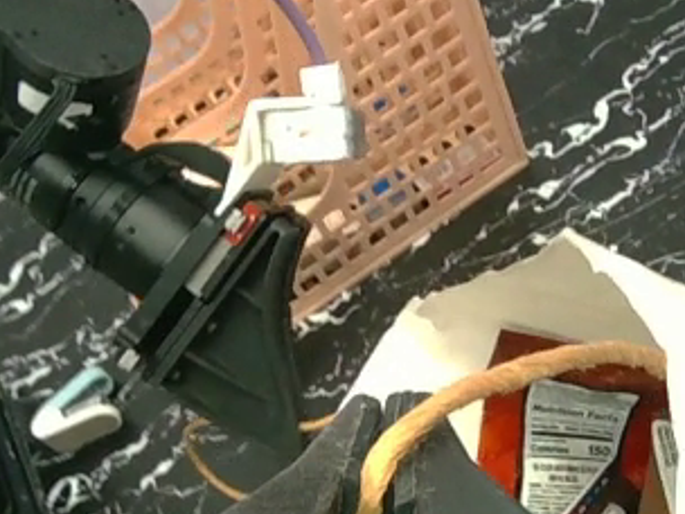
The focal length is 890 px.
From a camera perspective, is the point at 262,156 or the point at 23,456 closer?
the point at 262,156

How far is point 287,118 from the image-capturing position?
405mm

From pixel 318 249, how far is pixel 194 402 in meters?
0.24

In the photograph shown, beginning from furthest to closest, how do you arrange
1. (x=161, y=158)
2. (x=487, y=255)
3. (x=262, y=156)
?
(x=487, y=255) > (x=161, y=158) > (x=262, y=156)

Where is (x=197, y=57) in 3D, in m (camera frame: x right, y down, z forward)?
(-0.124, -0.172, 0.797)

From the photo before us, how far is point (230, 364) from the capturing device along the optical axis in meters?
0.42

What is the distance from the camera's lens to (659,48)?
72.3cm

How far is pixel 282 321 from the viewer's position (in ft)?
1.39

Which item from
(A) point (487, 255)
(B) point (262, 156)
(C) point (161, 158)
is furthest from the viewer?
(A) point (487, 255)

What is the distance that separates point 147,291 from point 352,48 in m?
0.23

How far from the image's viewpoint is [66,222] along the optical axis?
421mm

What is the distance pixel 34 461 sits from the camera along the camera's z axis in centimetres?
70.9

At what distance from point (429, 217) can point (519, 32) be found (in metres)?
0.22

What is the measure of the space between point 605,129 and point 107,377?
0.44 meters

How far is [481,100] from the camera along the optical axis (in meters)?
0.64

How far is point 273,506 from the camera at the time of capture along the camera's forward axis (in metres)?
0.10

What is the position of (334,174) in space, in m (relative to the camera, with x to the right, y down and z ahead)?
(-0.004, -0.056, 0.620)

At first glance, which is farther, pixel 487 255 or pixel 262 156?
pixel 487 255

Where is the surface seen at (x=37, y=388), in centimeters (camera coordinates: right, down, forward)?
(-25.1, 11.0, 75.6)

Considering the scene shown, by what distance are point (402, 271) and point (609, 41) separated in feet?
0.90

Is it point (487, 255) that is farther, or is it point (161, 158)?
point (487, 255)

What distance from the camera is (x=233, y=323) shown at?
0.42 m

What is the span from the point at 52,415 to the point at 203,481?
139mm
